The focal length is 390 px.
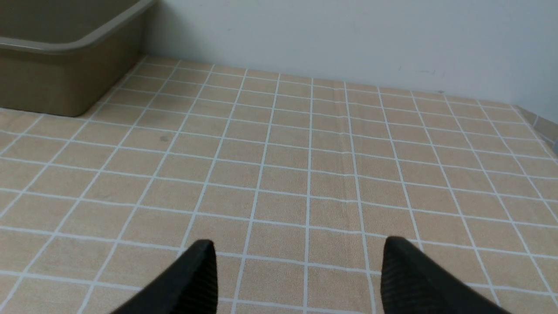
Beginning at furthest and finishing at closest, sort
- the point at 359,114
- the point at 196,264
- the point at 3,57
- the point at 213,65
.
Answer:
the point at 213,65 → the point at 359,114 → the point at 3,57 → the point at 196,264

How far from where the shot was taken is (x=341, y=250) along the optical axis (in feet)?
1.048

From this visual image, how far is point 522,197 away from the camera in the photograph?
1.319 feet

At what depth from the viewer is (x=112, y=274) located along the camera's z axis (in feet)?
0.915

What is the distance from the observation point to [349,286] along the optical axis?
0.958 feet

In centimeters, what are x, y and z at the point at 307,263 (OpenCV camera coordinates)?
(1.5, 7.6, 30.4)

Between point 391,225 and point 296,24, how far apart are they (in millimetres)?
318

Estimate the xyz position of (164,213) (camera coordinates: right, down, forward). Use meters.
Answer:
(-0.102, 0.041, 0.329)

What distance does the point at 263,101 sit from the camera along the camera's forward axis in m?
0.503

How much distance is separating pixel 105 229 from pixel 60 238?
31 mm

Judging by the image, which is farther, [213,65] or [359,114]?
[213,65]

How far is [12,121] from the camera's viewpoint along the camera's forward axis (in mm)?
407

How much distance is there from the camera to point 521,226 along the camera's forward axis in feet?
1.199

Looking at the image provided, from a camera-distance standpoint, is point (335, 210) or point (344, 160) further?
point (344, 160)

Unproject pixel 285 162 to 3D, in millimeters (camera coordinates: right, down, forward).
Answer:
(-2, -2, 404)

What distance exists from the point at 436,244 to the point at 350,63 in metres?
0.312

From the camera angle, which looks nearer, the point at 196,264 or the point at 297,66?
the point at 196,264

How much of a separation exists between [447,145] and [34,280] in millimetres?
423

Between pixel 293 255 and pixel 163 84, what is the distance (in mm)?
310

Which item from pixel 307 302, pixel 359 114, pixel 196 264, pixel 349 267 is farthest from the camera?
pixel 359 114

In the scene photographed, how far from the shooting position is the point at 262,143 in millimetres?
427

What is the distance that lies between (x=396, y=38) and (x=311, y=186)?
10.88 inches

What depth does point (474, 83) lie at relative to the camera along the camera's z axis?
56.5 cm
